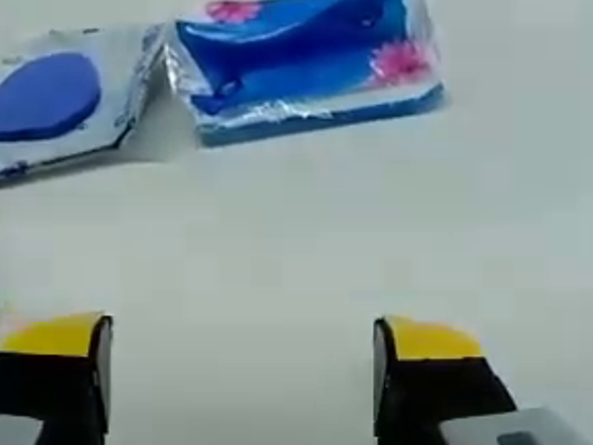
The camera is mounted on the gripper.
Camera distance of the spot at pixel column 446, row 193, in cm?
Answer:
18.0 centimetres
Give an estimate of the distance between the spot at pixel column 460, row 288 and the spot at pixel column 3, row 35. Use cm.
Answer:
44.2 centimetres
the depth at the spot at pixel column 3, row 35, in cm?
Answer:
32.7 centimetres
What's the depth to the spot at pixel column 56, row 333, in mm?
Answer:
92 millimetres
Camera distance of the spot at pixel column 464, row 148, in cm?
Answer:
18.8 centimetres
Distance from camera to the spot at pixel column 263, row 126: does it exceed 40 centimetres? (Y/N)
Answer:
N
